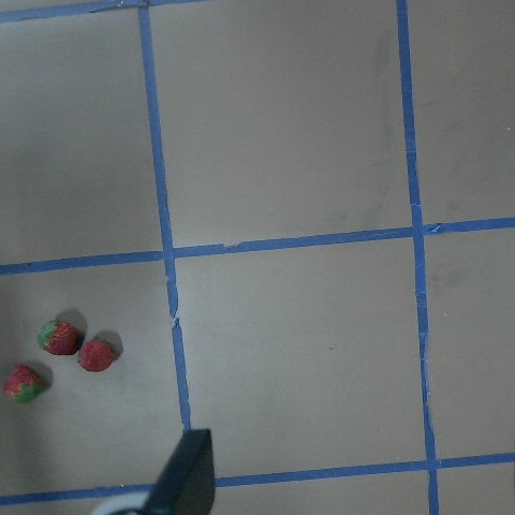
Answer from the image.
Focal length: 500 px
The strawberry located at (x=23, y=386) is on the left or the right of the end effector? Left
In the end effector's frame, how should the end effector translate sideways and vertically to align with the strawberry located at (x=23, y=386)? Left 300 millimeters and down 95 millimeters
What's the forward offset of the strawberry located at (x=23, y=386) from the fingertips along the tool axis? 298 millimeters
